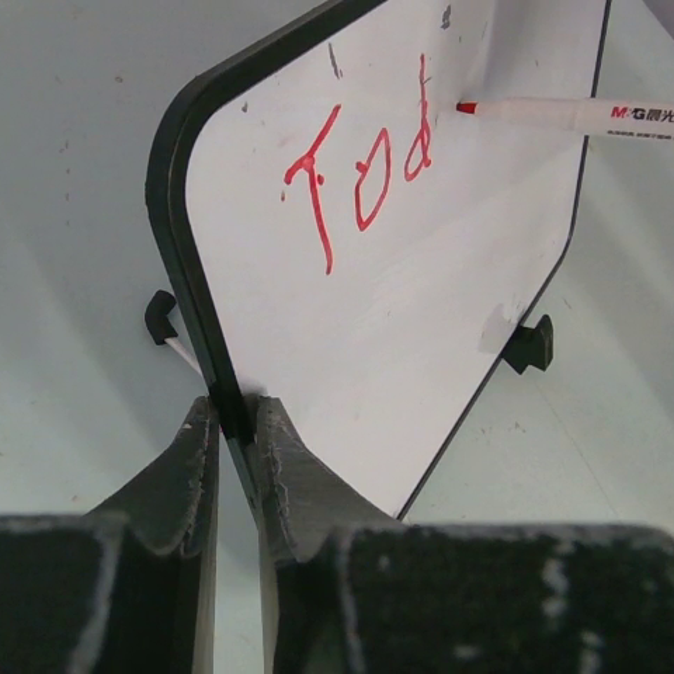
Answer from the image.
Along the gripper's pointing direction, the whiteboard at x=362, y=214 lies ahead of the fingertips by 5.3 cm.
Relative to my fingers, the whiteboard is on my right.
